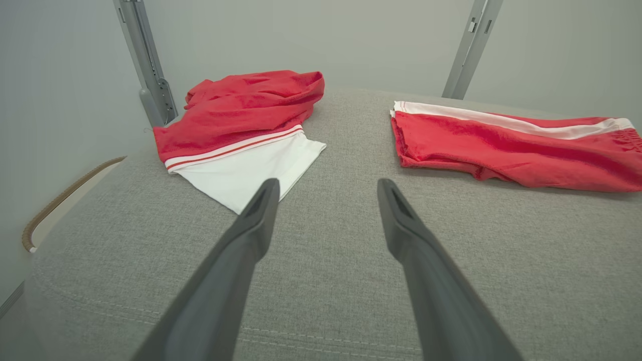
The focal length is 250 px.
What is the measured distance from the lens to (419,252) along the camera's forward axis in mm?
71

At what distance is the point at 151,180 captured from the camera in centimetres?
26.2

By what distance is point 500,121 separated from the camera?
1.129 feet

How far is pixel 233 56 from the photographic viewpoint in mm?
803

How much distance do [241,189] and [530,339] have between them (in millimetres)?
274

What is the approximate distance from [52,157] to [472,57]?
3.602 feet

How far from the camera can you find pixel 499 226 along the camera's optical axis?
0.771ft

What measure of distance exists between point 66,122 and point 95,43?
0.212 metres

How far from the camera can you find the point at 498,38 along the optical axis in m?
0.700

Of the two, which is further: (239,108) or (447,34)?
(447,34)

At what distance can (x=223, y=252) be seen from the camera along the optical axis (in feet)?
0.223

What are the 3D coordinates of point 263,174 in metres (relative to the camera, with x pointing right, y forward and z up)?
(-0.062, 0.267, -0.002)

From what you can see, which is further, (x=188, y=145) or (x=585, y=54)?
(x=585, y=54)

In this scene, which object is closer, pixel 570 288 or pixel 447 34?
pixel 570 288

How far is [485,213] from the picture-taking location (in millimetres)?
245

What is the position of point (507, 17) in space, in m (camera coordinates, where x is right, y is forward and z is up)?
(0.530, 0.666, 0.440)

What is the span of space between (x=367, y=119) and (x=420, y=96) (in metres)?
0.187
